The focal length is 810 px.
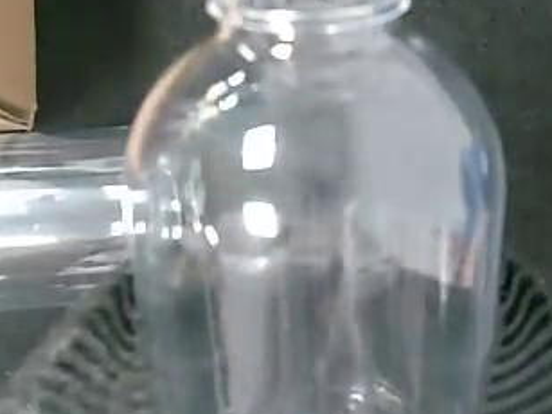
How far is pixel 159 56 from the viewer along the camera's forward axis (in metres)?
0.22

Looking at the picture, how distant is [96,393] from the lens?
0.13m

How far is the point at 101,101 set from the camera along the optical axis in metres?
0.22

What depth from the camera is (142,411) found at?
127mm

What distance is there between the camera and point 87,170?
7.31 inches

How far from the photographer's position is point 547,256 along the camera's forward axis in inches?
8.20

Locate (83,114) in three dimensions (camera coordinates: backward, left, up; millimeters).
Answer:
(-219, 50, 24)

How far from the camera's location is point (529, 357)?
0.13 m

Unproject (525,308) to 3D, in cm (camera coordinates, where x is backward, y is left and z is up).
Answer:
(-13.7, -4.2, -1.7)

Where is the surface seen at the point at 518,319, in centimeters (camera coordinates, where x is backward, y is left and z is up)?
(-13.5, -4.1, -1.9)

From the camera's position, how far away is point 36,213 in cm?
18.7

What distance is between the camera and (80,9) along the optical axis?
22.0 cm
